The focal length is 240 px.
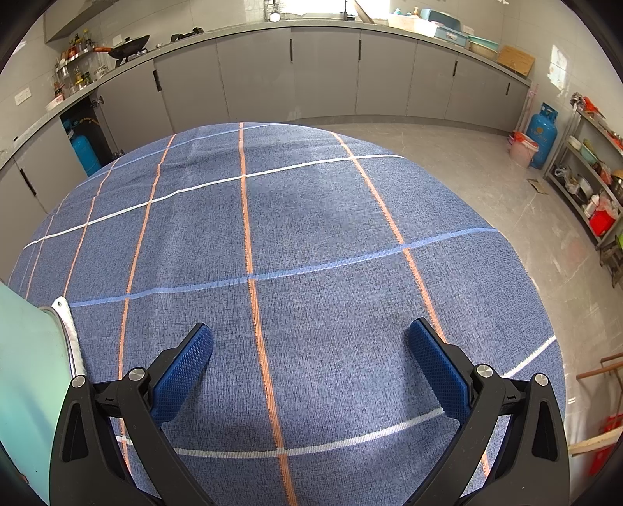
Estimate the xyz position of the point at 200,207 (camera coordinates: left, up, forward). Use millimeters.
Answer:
(79, 35, 160)

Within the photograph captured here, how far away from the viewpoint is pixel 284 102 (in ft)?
4.206

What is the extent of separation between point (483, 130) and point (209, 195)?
2.662 metres

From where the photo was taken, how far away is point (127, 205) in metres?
0.168

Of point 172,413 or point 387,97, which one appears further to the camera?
point 387,97

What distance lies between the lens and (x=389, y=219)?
0.144 metres

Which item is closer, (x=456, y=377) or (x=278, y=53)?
(x=456, y=377)

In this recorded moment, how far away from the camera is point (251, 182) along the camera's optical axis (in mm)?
171

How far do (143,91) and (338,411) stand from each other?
5.451ft

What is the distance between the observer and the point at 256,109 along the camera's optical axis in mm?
1278

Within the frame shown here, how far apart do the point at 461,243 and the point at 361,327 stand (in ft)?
0.286

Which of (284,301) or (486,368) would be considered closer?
(486,368)

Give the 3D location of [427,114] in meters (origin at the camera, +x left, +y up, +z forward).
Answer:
(-0.946, 1.128, 1.504)

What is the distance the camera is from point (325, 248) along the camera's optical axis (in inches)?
5.33

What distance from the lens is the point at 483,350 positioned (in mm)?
93

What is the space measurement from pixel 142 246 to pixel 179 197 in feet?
0.162

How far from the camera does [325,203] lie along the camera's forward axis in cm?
15.5

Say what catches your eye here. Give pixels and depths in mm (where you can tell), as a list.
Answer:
- white strip (70,331)
- pink bin (522,150)
- round cloth-covered table (311,217): 149 mm
- blue gas cylinder (541,134)
- metal shelf rack (592,187)
